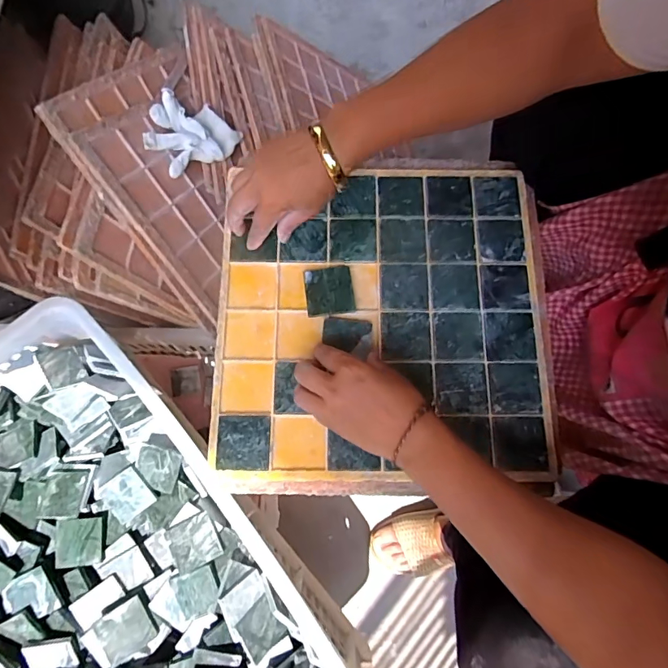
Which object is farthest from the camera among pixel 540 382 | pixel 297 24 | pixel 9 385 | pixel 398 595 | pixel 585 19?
pixel 297 24

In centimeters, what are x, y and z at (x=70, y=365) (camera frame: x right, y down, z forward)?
(-32.5, 3.9, 55.8)

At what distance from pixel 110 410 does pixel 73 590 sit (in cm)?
19.4

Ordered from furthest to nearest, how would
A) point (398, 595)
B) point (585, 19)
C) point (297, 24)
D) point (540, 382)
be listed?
point (297, 24) > point (398, 595) > point (540, 382) > point (585, 19)

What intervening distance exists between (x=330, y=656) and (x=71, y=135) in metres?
0.617

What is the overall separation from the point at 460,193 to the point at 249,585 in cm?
47.9

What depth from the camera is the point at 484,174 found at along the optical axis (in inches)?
19.52

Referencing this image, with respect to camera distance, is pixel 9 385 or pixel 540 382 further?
pixel 9 385

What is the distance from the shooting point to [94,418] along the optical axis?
1.786 feet

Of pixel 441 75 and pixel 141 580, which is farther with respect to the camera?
pixel 141 580

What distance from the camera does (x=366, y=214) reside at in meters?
0.480

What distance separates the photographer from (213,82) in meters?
0.654

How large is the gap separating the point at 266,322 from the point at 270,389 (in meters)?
0.068

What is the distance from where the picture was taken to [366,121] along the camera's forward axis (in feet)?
1.230

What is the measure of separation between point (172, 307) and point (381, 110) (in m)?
0.390

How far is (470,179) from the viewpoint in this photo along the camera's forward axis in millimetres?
494

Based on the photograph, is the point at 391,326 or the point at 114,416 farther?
the point at 114,416

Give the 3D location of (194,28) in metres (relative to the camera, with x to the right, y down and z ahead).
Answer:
(-0.207, -0.454, 0.674)

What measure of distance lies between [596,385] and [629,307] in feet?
0.269

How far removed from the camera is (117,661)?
458 millimetres

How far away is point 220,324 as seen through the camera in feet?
1.502

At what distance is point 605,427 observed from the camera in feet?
1.390

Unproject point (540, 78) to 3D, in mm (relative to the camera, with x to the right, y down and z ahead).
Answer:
(158, -196, 347)
